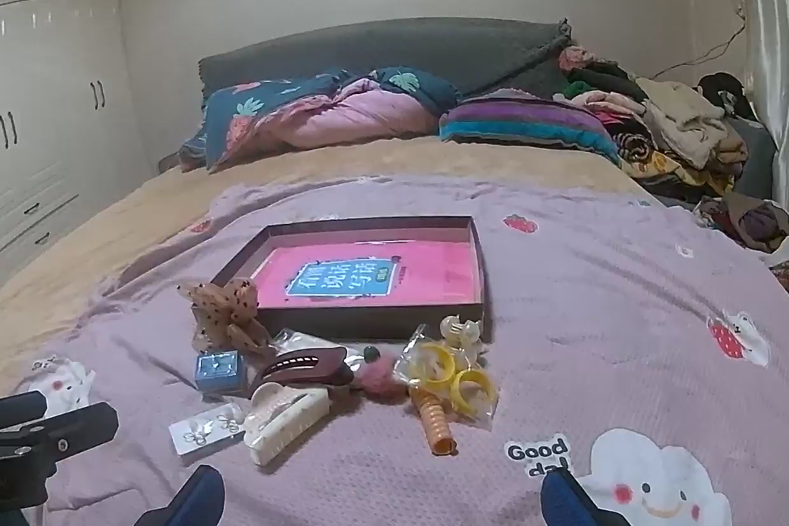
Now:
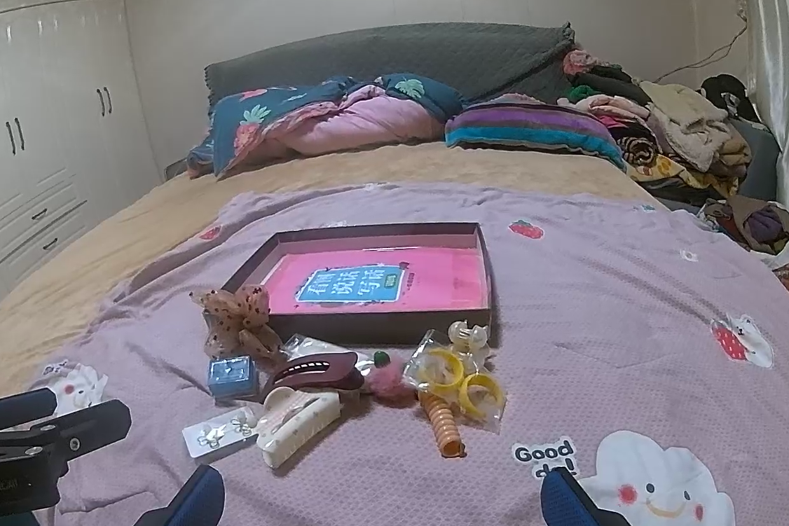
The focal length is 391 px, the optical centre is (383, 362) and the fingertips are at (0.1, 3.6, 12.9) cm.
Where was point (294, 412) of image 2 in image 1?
[282, 408]
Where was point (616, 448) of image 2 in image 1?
[611, 446]
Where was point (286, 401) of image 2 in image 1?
[274, 396]
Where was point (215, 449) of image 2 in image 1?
[202, 446]
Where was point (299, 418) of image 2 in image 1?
[287, 415]
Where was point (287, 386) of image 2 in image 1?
[275, 381]
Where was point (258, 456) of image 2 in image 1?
[245, 453]
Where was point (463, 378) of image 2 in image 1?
[455, 374]
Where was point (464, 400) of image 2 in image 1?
[456, 396]
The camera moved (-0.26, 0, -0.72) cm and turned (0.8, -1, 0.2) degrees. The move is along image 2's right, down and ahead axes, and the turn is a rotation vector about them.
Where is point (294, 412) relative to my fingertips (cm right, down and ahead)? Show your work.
Match in image 1: (282, 408)
Lens distortion: small
Corrected for the turn = (282, 408) rotated by (-0.8, 1, -0.2) degrees = (289, 414)
Disparity in x = 289 - 294 = -5 px, too small to triangulate
Estimated depth ~ 29.2 cm
Right of the camera ~ -6.8 cm
Down from the camera ~ 3.8 cm
From the fingertips = (right, down, depth) - fingertips = (-6.8, 3.8, 29.2) - (0.1, 3.6, 12.9) = (-6.9, 0.2, 16.3) cm
Between the fingers? no
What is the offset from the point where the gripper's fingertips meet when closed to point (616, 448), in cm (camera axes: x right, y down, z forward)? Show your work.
Match in image 1: (611, 446)
Lens distortion: too large to triangulate
Estimated depth ~ 24.8 cm
Right of the camera ~ 17.3 cm
Down from the camera ~ 6.4 cm
From the fingertips = (right, down, depth) - fingertips = (17.3, 6.4, 24.8) - (0.1, 3.6, 12.9) = (17.2, 2.8, 11.9) cm
Between the fingers? no
